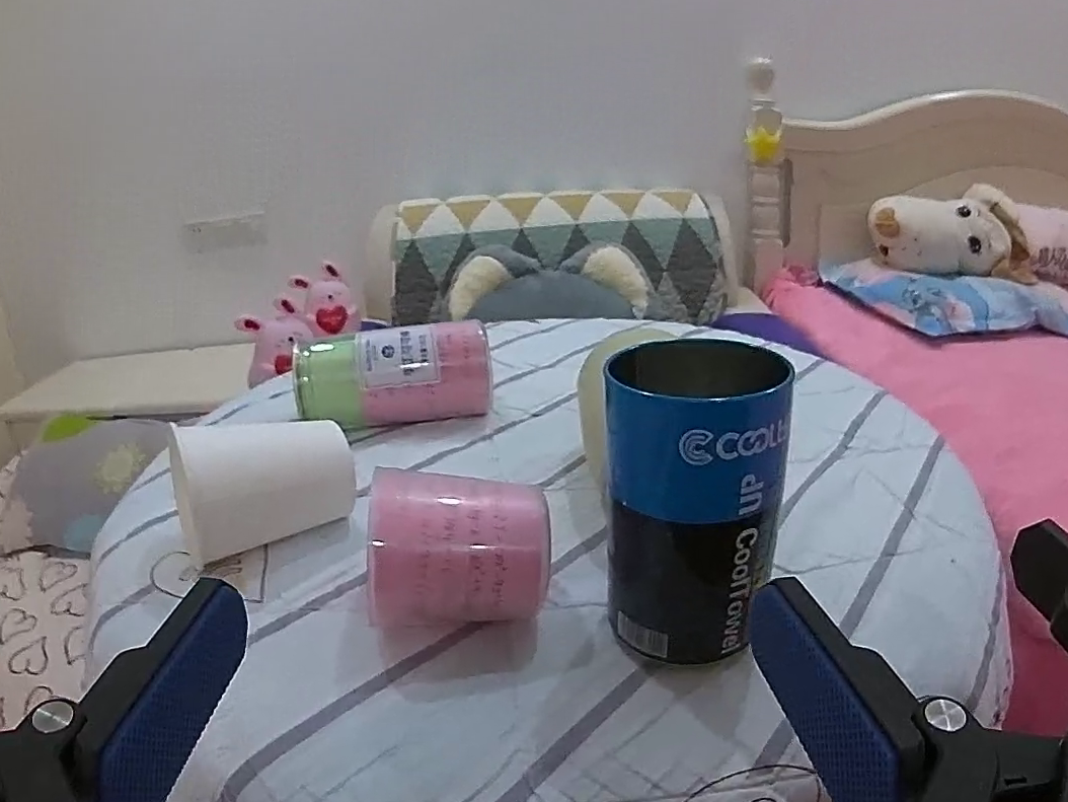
### Leave the leftmost of the two items and take the other. Which one gets taken, the pink cup seen at (454,550) or the white cup seen at (251,486)?
the pink cup

### After the wrist spins the camera 180 degrees about its viewing axis, where does the white cup seen at (251,486) appear, right or left?
right

